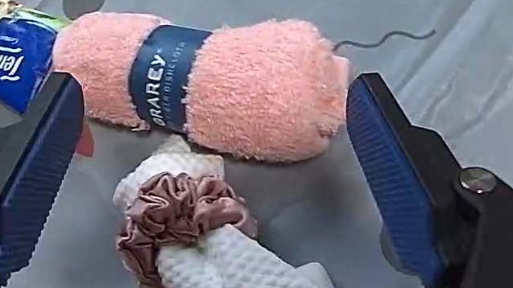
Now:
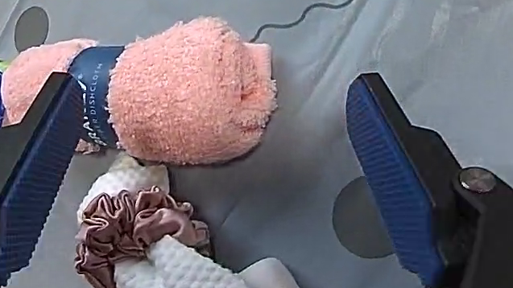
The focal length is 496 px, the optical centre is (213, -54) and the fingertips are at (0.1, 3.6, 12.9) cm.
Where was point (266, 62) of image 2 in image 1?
[345, 75]
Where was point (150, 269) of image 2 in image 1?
[200, 257]
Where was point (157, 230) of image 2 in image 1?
[218, 218]
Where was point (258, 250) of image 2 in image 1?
[304, 253]
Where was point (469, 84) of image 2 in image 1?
out of view
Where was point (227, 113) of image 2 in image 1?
[312, 114]
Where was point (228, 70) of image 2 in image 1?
[319, 73]
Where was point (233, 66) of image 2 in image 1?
[323, 71]
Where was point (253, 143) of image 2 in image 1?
[322, 149]
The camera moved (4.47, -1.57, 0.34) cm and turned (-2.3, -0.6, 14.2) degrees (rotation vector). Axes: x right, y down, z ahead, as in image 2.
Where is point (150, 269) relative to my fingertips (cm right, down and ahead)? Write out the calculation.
Match in image 1: (200, 257)
Lens distortion: too large to triangulate
Estimated depth ~ 13.9 cm
Right of the camera ~ -2.1 cm
Down from the camera ~ 10.8 cm
Offset = (right, down, depth) - fingertips = (-2.1, 10.8, 13.9) - (0.1, 3.6, 12.9) = (-2.2, 7.2, 1.0) cm
Between the fingers? no
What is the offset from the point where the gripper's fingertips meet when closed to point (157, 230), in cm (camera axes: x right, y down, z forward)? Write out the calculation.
Match in image 1: (218, 218)
Lens distortion: too large to triangulate
Estimated depth ~ 15.0 cm
Right of the camera ~ -1.9 cm
Down from the camera ~ 9.8 cm
Offset = (right, down, depth) - fingertips = (-1.9, 9.8, 15.0) - (0.1, 3.6, 12.9) = (-2.0, 6.2, 2.1) cm
Between the fingers? no
